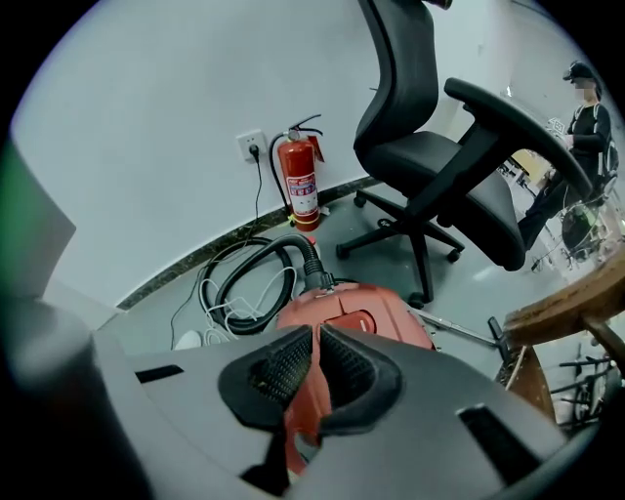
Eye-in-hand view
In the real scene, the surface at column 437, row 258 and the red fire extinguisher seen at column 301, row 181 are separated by 32.2 inches, point to point.
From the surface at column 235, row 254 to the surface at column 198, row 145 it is 19.5 inches.
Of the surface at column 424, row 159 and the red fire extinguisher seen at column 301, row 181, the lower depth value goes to the surface at column 424, row 159.
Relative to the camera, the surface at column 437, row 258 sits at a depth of 27.3 inches.
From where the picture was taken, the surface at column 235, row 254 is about 26.9 inches away.
